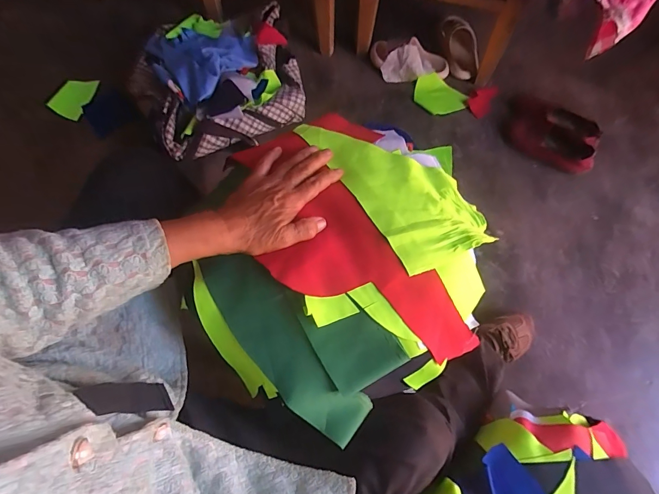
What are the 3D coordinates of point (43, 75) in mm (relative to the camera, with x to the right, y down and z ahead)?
(-899, -538, 1190)

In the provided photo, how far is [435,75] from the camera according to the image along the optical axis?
105.6 centimetres

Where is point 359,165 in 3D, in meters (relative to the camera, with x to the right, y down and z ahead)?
(0.037, -0.099, 0.463)

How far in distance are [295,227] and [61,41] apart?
3.983 ft

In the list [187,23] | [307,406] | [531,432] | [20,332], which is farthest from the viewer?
[187,23]

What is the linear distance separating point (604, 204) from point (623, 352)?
1.151 feet

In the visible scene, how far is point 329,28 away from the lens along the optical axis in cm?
100.4

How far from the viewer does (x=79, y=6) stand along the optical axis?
1.213m

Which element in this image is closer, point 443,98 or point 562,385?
point 562,385

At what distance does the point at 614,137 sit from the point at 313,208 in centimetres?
98.3

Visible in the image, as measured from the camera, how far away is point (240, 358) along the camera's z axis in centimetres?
42.0

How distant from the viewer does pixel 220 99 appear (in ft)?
3.055

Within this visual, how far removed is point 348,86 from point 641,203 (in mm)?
816

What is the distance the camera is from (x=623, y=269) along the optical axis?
2.889 ft

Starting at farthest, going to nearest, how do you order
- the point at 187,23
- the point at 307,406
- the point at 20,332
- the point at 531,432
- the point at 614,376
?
the point at 187,23 → the point at 614,376 → the point at 531,432 → the point at 307,406 → the point at 20,332

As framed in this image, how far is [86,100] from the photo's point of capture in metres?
1.050

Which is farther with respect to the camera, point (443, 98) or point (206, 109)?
point (443, 98)

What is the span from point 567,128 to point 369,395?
889 millimetres

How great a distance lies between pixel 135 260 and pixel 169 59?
33.43 inches

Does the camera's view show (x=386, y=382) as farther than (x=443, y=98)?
No

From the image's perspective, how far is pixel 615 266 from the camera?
2.893 feet

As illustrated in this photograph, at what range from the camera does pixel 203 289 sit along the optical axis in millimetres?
414

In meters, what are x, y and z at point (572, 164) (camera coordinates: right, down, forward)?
(0.602, -0.206, 0.940)
